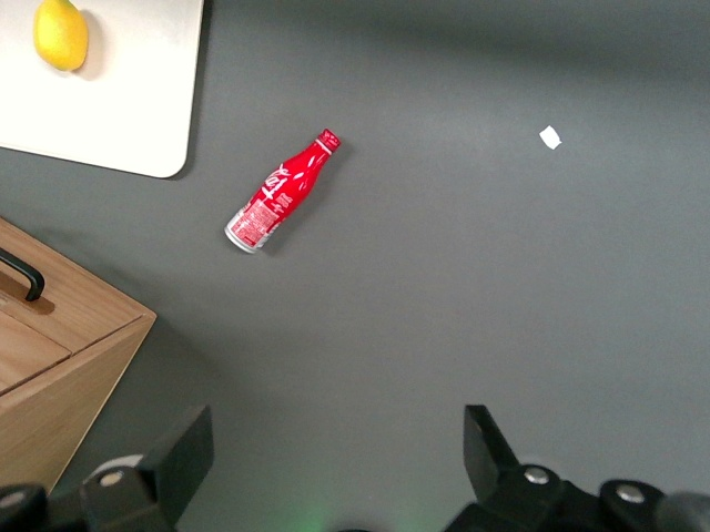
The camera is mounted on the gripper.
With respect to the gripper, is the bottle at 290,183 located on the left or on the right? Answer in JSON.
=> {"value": "left"}
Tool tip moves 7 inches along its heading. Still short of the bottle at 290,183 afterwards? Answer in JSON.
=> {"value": true}
